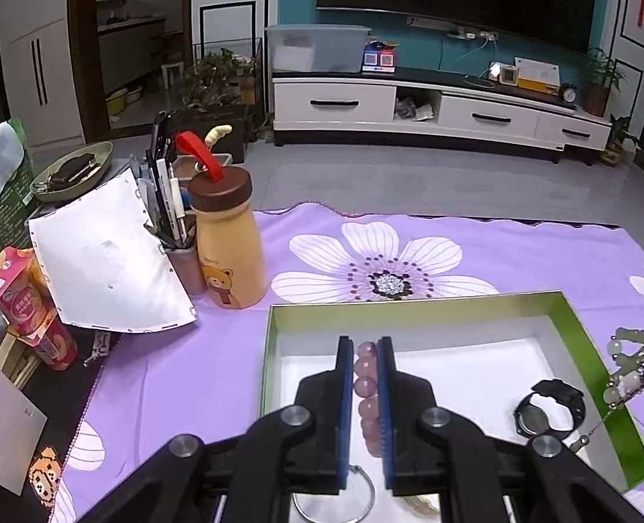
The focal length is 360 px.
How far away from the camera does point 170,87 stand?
3.10 m

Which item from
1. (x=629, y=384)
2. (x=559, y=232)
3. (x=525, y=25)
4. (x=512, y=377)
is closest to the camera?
(x=629, y=384)

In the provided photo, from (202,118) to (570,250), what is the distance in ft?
5.40

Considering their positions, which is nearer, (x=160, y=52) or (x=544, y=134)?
(x=544, y=134)

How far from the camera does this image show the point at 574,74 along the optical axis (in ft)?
5.39

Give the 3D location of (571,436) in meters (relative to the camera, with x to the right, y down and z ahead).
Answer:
(0.220, 0.163, 0.239)

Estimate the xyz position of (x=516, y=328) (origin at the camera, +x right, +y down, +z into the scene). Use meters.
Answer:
(0.194, 0.069, 0.320)

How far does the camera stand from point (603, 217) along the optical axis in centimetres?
136.2

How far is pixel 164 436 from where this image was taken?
0.868 ft

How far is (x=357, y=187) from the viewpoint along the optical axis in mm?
1501

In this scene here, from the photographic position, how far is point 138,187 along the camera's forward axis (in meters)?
0.37

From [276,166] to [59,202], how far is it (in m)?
1.35

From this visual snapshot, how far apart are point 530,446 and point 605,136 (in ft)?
8.13

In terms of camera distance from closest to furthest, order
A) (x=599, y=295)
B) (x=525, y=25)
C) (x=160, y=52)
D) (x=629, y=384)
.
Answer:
(x=629, y=384) → (x=599, y=295) → (x=525, y=25) → (x=160, y=52)

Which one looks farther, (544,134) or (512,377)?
(544,134)

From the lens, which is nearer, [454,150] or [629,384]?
[629,384]

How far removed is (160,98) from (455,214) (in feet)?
9.40

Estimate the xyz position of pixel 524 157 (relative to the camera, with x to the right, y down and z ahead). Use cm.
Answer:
(118.7, -62.4, 182.3)

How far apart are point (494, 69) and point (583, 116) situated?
0.61 m

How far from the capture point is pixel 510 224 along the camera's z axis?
509 mm

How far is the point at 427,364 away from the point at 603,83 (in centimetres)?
248.2

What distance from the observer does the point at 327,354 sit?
1.082ft

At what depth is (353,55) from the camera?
152.3 centimetres
